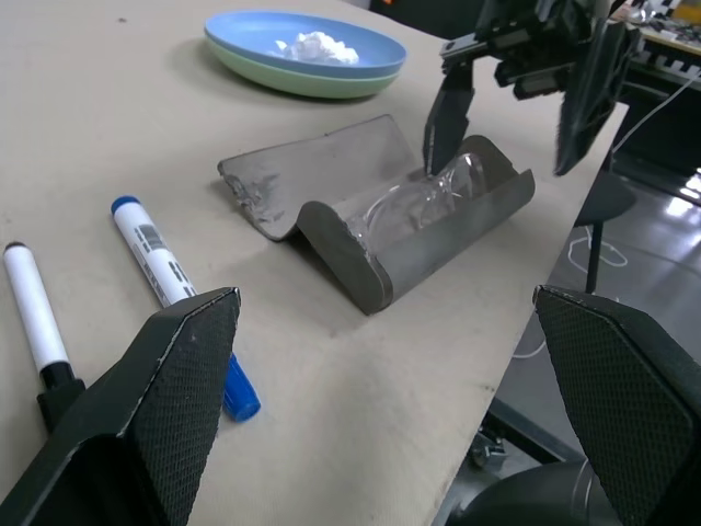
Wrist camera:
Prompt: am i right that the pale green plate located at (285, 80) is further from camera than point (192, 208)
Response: Yes.

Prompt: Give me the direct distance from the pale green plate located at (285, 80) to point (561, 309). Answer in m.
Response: About 0.266 m.

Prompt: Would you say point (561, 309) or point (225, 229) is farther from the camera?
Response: Point (225, 229).

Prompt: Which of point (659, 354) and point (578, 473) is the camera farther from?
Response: Point (578, 473).

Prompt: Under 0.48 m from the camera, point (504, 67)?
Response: Yes.

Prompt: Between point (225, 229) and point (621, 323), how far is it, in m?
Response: About 0.148 m.

